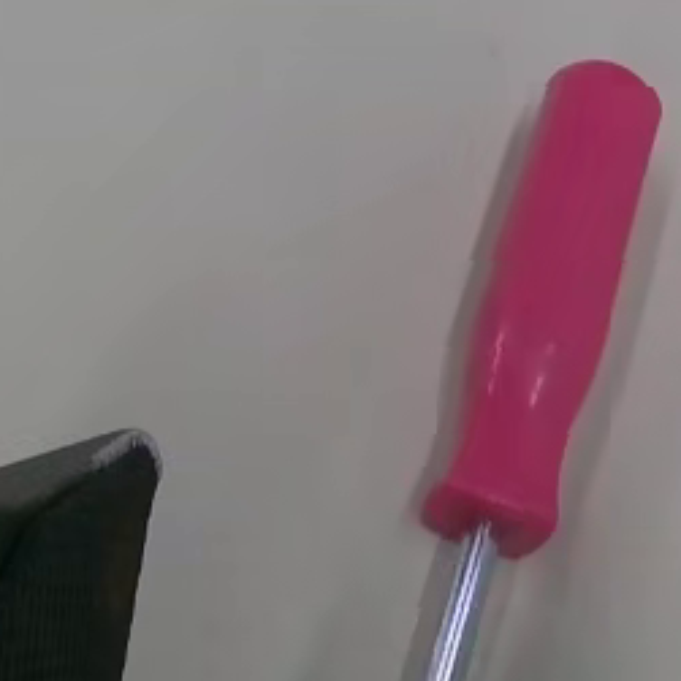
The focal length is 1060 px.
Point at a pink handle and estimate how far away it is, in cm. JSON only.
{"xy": [541, 321], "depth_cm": 15.6}
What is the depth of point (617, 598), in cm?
15.4
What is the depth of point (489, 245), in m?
0.175
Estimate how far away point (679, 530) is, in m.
0.161
